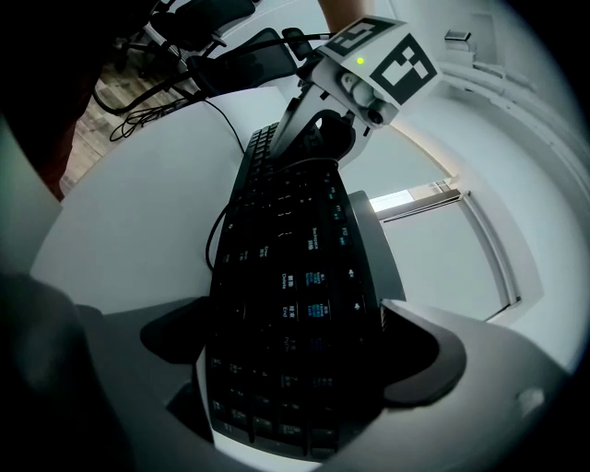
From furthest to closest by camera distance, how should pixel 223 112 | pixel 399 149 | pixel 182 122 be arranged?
pixel 399 149 → pixel 223 112 → pixel 182 122

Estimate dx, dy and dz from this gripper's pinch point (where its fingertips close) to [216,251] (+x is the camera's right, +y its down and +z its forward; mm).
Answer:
(-71, -35, 21)

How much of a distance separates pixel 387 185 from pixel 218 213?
0.965 metres

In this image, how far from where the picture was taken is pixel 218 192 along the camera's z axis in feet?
0.459

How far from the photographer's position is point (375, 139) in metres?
0.961

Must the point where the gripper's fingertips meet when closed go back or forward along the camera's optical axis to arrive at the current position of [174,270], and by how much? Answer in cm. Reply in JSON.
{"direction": "back", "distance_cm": 2.4}

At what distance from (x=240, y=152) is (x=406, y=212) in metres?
0.923

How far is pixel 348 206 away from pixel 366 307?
0.081 metres

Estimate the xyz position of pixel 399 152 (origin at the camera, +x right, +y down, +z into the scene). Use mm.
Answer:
(803, -618, 824)

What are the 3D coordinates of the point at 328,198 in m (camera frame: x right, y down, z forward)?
(0.031, -0.031, 0.120)

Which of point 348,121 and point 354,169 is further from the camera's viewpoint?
point 354,169

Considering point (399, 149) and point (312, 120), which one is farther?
point (399, 149)

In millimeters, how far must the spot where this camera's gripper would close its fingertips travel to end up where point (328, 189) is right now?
103

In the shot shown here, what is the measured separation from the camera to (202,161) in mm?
123

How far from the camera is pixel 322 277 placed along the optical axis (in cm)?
9.8

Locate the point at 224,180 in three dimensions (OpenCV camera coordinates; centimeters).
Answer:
(-8.3, -6.3, 15.0)

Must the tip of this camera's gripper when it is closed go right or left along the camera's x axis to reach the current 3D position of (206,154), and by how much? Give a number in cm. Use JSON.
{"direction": "left", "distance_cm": 9.1}

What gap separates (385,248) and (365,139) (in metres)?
0.409

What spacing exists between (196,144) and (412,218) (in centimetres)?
96.8

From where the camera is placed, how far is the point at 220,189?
14.2cm

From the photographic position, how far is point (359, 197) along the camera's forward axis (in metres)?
0.594

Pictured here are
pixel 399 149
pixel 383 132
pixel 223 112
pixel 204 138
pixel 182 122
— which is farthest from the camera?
pixel 383 132

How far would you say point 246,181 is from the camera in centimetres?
15.3

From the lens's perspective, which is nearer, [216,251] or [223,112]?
[216,251]

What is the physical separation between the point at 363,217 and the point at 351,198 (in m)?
0.121

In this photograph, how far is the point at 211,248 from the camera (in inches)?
4.92

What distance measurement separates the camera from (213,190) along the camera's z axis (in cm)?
13.2
